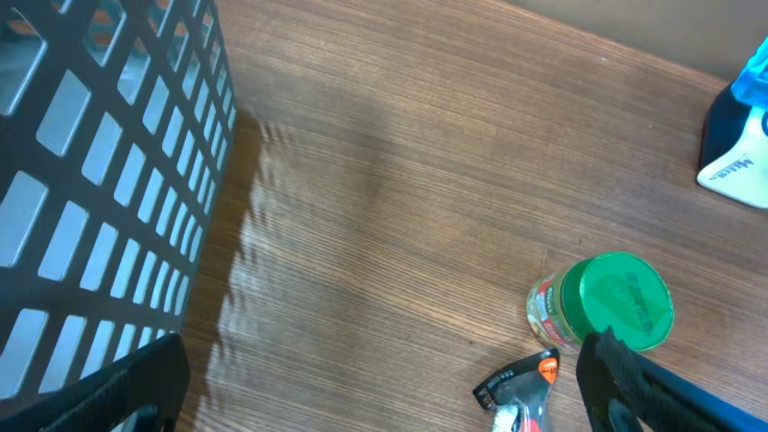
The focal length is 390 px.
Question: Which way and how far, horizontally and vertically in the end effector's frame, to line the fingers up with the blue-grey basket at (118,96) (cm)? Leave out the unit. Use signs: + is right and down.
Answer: [-10.3, -4.8]

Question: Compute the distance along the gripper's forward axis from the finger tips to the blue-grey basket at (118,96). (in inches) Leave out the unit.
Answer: 3.3

